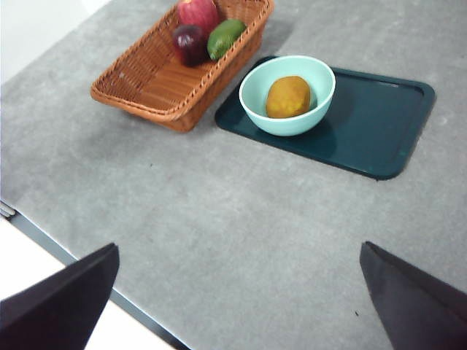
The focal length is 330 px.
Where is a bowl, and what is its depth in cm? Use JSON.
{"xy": [317, 73], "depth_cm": 43.0}
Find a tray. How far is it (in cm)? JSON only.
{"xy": [370, 127], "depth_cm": 41.6}
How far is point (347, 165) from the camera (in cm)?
38.9
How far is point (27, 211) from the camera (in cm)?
47.2
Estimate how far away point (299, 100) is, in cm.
41.2
